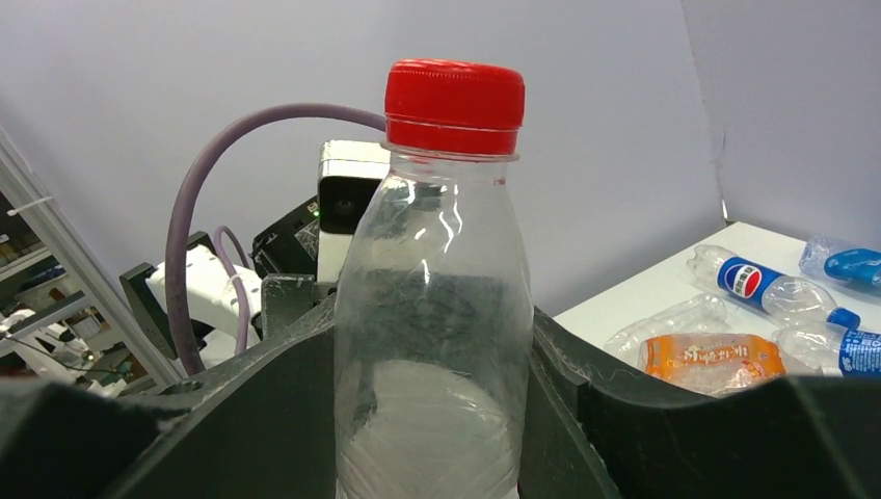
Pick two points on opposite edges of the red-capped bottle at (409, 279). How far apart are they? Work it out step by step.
Physical size ≈ 4.5 cm
Edges: (340, 279), (528, 279)
Size in the image = 528 − 340 = 188 px
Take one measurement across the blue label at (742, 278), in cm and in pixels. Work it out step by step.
Physical size ≈ 6.5 cm
Edges: (720, 269), (764, 288)
Size in the image = √((764 − 720)² + (288 − 269)²) = 48 px
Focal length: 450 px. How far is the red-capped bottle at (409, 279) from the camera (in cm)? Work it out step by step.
Distance = focal length × physical size ÷ size in the image = 450 × 4.5 ÷ 188 = 10.8 cm
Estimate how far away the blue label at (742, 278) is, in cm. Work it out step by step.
Distance = focal length × physical size ÷ size in the image = 450 × 6.5 ÷ 48 = 60.9 cm
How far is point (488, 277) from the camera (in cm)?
10.0
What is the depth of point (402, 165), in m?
0.10
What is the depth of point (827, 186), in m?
0.66
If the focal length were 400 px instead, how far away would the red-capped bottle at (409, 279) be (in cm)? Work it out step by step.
Distance = focal length × physical size ÷ size in the image = 400 × 4.5 ÷ 188 = 9.6 cm
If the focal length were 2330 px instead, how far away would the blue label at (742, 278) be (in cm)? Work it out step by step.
Distance = focal length × physical size ÷ size in the image = 2330 × 6.5 ÷ 48 = 315.5 cm
